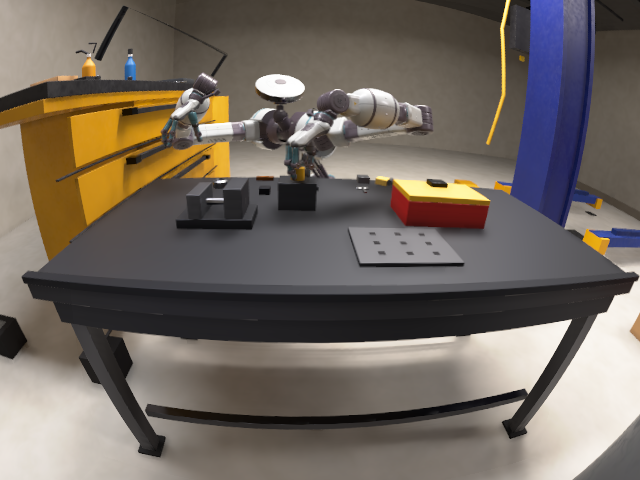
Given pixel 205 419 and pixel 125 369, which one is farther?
pixel 125 369

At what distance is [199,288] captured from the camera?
55.7cm

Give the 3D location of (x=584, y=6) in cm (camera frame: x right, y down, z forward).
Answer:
(256.5, -226.4, 172.7)

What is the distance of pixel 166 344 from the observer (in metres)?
1.529

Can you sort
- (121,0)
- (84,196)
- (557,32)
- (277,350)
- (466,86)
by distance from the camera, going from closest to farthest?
(84,196) < (277,350) < (557,32) < (121,0) < (466,86)

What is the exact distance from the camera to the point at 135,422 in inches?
33.76

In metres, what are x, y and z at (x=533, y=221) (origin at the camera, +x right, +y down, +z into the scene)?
(0.829, -0.072, 1.050)

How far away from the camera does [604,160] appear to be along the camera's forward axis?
564.8 cm

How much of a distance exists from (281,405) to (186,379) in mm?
478

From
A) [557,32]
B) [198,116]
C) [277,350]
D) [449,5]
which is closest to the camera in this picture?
[198,116]

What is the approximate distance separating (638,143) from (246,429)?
880.3 centimetres

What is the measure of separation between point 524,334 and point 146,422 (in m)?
2.072

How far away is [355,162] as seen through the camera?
606.9 centimetres

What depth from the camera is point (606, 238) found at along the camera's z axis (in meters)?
2.361

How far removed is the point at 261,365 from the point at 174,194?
903 mm

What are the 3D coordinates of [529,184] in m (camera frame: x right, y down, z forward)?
(2.104, -0.557, 2.704)

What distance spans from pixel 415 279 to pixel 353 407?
0.893 meters

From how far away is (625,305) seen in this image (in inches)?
73.05

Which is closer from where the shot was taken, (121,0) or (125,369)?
(125,369)

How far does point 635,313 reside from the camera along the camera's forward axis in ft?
5.706

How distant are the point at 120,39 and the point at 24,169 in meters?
3.485

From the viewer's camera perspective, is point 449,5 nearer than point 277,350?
No

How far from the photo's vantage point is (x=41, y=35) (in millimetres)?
2520
